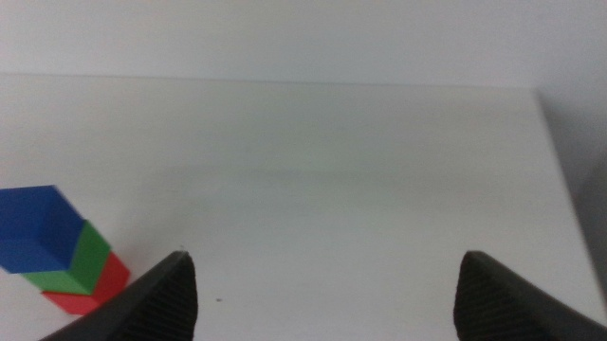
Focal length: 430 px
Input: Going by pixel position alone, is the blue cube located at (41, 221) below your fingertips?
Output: No.
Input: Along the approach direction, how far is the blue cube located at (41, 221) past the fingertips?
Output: Roughly 185mm ahead of the tips.
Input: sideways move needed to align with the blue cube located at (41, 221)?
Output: For the blue cube located at (41, 221): 201mm to the left.
